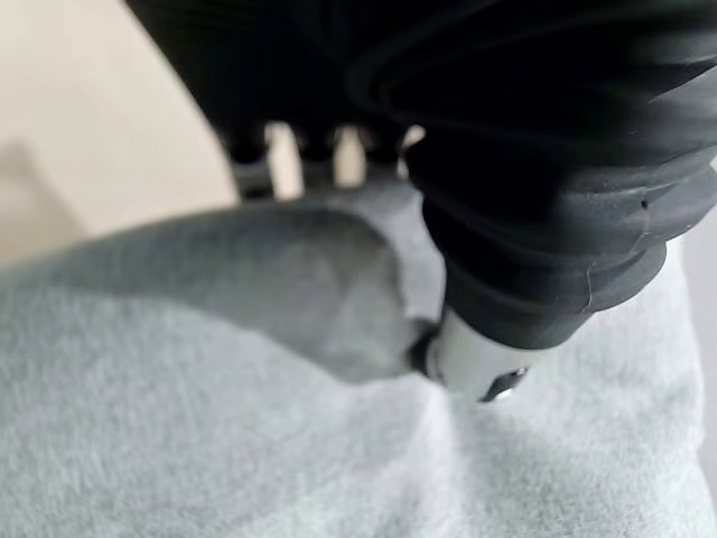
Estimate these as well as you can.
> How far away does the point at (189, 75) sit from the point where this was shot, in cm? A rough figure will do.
9
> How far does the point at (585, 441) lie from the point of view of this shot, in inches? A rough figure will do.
4
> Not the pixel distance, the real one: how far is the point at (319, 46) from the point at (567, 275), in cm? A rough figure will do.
6
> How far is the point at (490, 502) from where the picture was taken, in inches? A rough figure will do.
4
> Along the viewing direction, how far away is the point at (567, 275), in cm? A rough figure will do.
6
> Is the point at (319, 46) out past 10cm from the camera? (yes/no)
no
